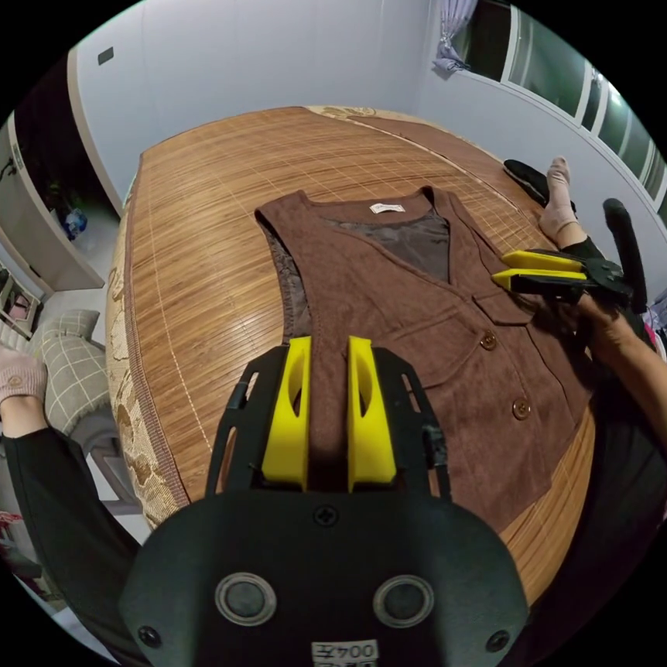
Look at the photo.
(1) The point at column 144, row 428: less than 30 cm from camera? (Y/N)
Solution: Y.
(2) Say which is more distant from the camera: the point at column 199, row 421 or the point at column 329, row 229.
Solution: The point at column 329, row 229.
(3) Tell me how far into the scene the point at column 193, row 278 sits, measured from the camera.
Solution: 20.7 cm.
(4) i need the depth for the point at column 174, row 237
Solution: 24.0 cm.
(5) what is distance of the point at column 137, row 388 to the camera
Solution: 14.5 cm.
